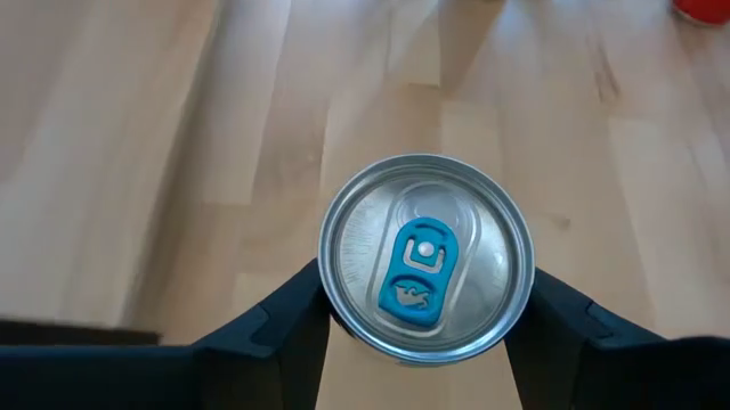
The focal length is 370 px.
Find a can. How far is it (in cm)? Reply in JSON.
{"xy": [427, 254], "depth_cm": 8.6}
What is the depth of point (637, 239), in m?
0.269
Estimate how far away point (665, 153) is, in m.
0.301
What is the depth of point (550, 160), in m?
0.293
